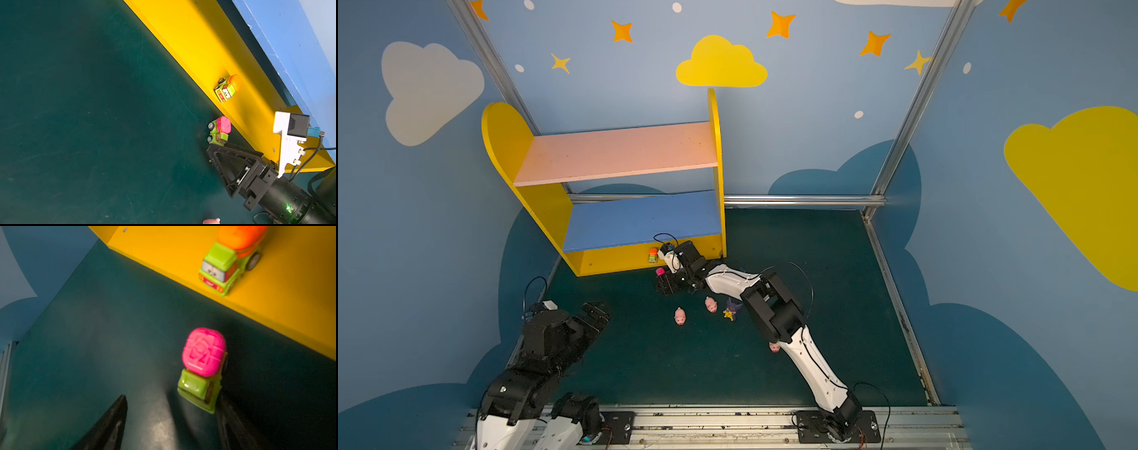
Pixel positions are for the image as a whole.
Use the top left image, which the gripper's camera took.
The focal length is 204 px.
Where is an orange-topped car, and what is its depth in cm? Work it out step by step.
Pixel: (227, 88)
Edges: (217, 97), (237, 76)
Span in pixels = √((237 - 217)² + (97 - 76)²) = 29 px
Physical span ≈ 5.4 cm
Distance = focal length × physical span / span in pixels = 204 × 5.4 / 29 = 38.0 cm
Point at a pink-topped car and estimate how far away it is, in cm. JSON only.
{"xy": [220, 130], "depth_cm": 34.5}
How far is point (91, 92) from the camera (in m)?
0.251
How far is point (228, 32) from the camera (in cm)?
44.0
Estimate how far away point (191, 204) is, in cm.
31.8
